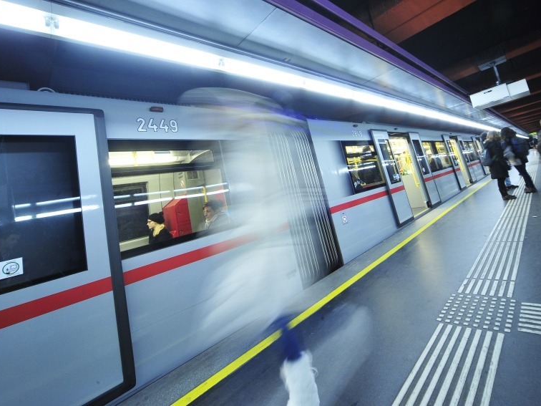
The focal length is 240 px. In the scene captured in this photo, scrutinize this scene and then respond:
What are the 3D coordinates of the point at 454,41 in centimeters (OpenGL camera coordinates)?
(411, 358, -478)

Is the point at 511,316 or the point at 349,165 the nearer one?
the point at 511,316

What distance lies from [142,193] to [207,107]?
127cm

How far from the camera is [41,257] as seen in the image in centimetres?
191

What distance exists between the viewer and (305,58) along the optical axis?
295cm

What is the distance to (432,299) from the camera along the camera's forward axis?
1943mm

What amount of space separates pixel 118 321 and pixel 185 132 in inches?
70.2

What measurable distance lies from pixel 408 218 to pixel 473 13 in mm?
4104

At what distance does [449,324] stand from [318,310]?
114 centimetres

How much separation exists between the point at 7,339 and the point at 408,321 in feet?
8.77

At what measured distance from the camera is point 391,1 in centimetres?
306

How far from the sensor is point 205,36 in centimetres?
238

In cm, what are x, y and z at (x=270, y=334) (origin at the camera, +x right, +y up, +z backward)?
(3, -121, -223)

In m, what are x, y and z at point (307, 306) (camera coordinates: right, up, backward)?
(0.42, -1.11, -2.52)

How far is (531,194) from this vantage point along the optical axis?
447 centimetres

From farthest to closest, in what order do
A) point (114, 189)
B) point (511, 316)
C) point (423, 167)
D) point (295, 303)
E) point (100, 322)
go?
point (423, 167) → point (295, 303) → point (114, 189) → point (100, 322) → point (511, 316)

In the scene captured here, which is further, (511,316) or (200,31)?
(200,31)

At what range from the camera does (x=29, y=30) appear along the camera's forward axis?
5.84 ft

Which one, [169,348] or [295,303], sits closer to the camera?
[169,348]

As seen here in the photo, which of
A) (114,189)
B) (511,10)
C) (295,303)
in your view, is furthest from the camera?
(511,10)

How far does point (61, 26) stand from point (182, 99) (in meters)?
1.14

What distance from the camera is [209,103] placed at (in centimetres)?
297

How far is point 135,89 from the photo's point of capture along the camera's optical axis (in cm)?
296
